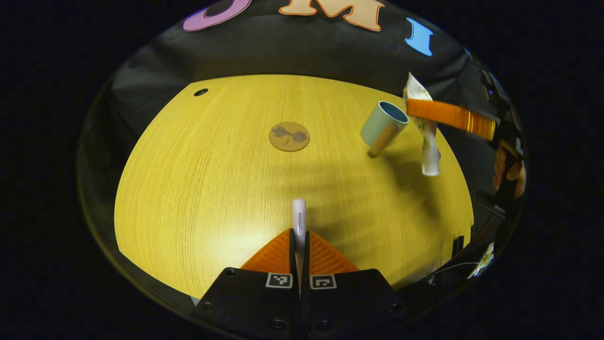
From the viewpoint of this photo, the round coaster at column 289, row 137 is 28.3 centimetres away.
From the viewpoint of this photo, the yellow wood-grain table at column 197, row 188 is 20.9 centimetres away.
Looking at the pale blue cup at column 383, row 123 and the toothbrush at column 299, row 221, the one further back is the pale blue cup.
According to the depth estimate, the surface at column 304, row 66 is 42.3 centimetres from the camera.
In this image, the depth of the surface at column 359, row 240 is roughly 20.3 centimetres.
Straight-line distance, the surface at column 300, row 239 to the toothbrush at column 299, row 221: 2.1 centimetres.
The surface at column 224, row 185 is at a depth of 22.0 centimetres.
